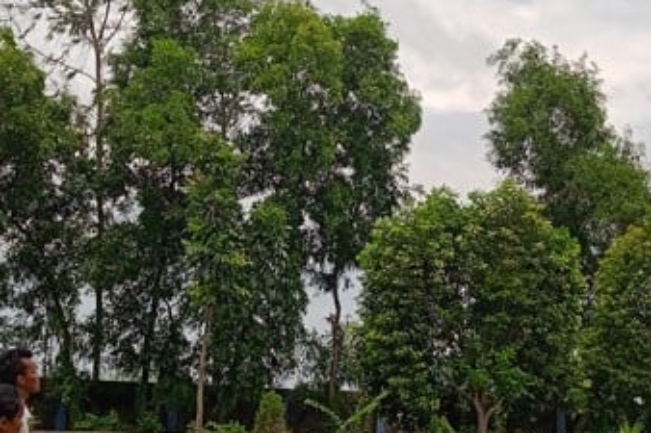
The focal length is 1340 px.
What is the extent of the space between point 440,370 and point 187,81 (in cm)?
872

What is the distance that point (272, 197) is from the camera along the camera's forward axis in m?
32.4

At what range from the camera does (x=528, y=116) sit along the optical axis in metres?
36.6

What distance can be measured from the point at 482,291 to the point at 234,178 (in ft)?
19.9

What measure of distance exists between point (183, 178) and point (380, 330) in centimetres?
625

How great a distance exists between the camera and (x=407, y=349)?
28.0m

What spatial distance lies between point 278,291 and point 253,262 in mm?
1064

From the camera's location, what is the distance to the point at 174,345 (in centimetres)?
3180

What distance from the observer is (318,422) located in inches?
1312

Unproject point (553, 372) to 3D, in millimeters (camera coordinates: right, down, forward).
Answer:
(4866, 3328, 28843)

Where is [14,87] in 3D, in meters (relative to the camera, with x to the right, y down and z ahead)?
(-6.87, -2.85, 29.45)

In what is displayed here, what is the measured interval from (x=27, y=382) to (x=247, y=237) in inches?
906

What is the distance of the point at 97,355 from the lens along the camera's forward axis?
32.3 m

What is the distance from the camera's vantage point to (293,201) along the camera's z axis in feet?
107

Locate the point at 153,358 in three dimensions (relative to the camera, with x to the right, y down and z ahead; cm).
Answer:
(-413, 341, 3210)

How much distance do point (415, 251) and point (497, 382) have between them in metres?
3.24

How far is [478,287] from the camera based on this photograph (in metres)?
28.8

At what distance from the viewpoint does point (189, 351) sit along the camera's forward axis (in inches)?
1247
